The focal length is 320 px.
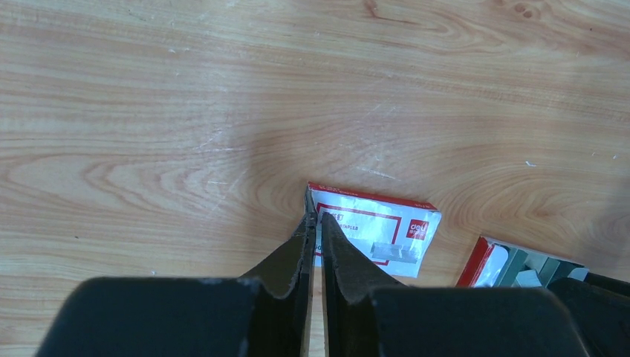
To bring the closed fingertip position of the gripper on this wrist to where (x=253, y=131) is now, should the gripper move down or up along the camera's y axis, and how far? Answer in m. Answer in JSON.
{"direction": "up", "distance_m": 0.040}

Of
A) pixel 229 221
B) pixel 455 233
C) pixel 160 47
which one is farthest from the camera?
pixel 455 233

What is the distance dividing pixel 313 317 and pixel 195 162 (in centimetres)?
10.7

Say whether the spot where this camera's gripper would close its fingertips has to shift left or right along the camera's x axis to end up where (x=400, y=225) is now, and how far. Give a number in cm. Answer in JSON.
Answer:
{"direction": "right", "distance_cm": 4.0}

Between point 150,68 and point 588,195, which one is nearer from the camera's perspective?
point 150,68

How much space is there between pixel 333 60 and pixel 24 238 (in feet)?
0.54

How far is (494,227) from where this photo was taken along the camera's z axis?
0.18m

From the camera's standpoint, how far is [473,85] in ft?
0.51

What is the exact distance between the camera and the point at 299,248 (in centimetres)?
10.0

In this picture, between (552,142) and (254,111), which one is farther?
(552,142)

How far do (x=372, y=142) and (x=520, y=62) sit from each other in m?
0.08

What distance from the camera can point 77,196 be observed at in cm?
14.5

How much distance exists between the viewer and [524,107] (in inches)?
6.40

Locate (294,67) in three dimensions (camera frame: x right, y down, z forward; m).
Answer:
(-0.012, -0.051, 0.142)

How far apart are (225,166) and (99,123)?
0.06m

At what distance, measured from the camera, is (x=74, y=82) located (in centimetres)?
13.2

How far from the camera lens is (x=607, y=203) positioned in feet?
0.61

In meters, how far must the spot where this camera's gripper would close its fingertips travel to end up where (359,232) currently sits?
0.02

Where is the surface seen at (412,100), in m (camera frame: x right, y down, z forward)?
(0.044, -0.039, 0.154)

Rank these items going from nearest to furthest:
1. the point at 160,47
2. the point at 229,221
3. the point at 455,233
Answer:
1. the point at 160,47
2. the point at 229,221
3. the point at 455,233

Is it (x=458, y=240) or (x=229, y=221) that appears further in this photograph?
(x=458, y=240)

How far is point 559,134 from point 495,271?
81mm

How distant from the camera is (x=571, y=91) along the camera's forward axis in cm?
16.3

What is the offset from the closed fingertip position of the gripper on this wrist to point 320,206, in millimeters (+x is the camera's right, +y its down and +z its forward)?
(1, -6, 0)

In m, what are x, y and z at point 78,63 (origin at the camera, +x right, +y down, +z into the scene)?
(-0.099, -0.048, 0.130)

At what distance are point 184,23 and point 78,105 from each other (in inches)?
2.24

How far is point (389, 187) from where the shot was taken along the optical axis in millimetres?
165
